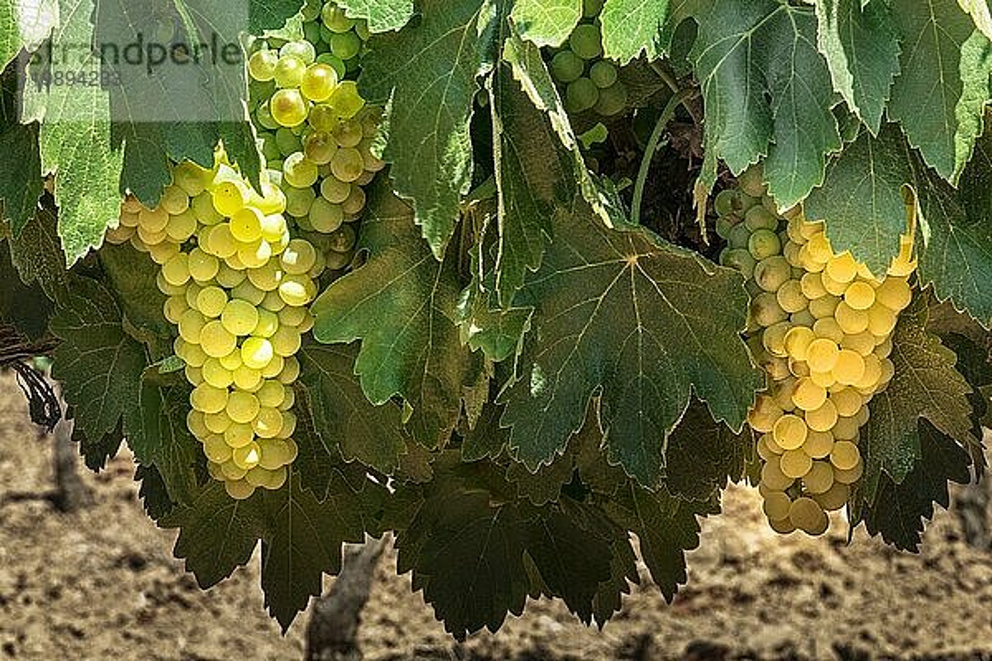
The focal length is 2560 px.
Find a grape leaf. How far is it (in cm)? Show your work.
Pixel: (627, 346)
Endpoints: (515, 455), (706, 263)
Apparent size = √((706 − 515)² + (455 − 263)²) = 271 px
Physical size ≈ 13.8 cm
Distance = focal length × physical size ÷ apparent size = 2560 × 13.8 ÷ 271 = 130.4 cm
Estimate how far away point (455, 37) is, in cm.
126.6
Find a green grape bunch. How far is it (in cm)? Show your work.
Pixel: (810, 349)
Endpoints: (754, 167), (824, 531)
Apparent size = √((824 − 754)² + (531 − 167)²) = 371 px
Physical size ≈ 19.3 cm
Distance = focal length × physical size ÷ apparent size = 2560 × 19.3 ÷ 371 = 133.2 cm
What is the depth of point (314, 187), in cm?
133.4
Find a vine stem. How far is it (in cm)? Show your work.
Pixel: (653, 149)
Endpoints: (632, 218), (682, 90)
Apparent size = √((682 − 632)² + (218 − 90)²) = 137 px
Physical size ≈ 7.2 cm
Distance = focal length × physical size ÷ apparent size = 2560 × 7.2 ÷ 137 = 134.5 cm
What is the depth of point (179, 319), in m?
1.35
